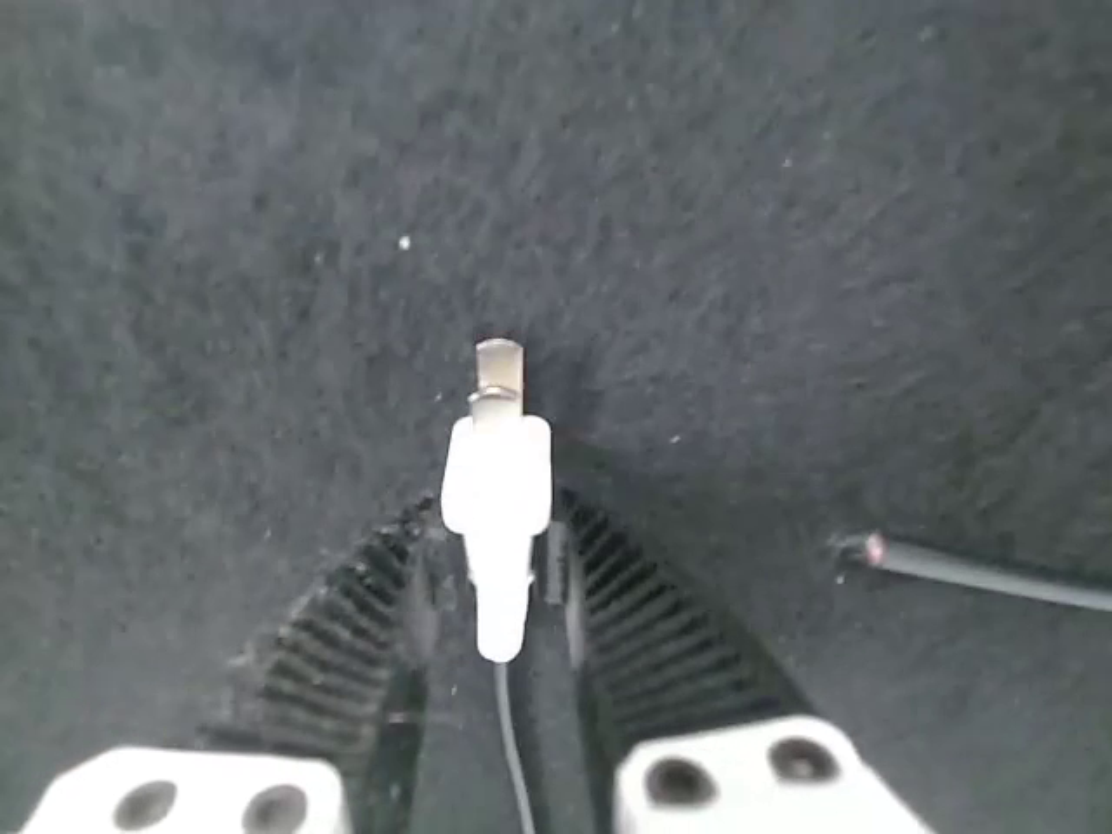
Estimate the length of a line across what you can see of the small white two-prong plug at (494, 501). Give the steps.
Physical size ≈ 1.6 cm
Edge pixels: (442, 501), (551, 501)
Apparent size = 551 - 442 = 109 px
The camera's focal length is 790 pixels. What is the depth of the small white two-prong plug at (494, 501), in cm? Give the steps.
Distance = focal length · physical size / apparent size = 790 · 1.6 / 109 = 11.6 cm
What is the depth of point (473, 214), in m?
0.106
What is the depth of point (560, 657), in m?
0.136
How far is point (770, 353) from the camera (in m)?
0.113
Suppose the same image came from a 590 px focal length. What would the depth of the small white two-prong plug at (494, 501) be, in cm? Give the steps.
Distance = focal length · physical size / apparent size = 590 · 1.6 / 109 = 8.7 cm
